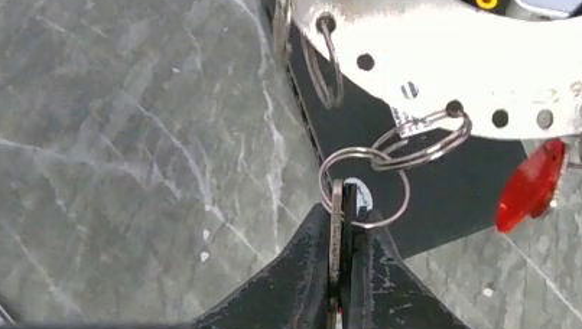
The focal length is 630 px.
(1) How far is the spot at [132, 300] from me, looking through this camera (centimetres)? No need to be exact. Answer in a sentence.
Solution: The spot at [132, 300] sits 31cm from the camera.
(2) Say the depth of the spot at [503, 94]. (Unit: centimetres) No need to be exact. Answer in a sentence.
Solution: From the lens, the spot at [503, 94] is about 14cm away.
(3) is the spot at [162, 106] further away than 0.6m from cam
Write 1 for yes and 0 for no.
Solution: 0
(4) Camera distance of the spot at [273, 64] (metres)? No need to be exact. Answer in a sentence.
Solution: Seen from the camera, the spot at [273, 64] lies at a depth of 0.34m.
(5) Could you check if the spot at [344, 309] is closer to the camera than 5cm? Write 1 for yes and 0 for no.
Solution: 0
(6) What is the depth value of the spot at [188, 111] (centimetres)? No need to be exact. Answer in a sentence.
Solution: The spot at [188, 111] lies at roughly 33cm from the camera.
